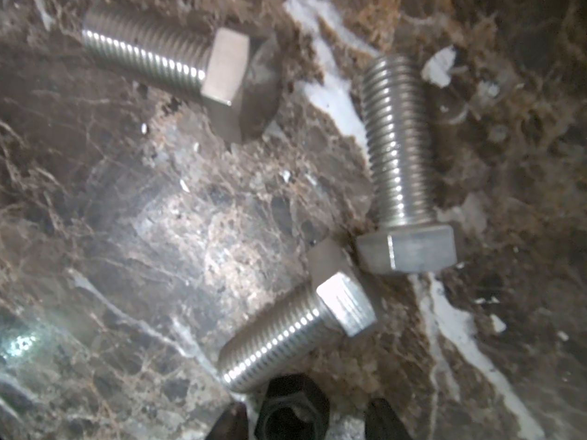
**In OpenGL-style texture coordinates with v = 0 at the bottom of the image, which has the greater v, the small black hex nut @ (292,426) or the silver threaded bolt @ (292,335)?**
the silver threaded bolt

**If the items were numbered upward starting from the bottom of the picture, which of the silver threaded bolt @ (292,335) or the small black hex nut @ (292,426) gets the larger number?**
the silver threaded bolt

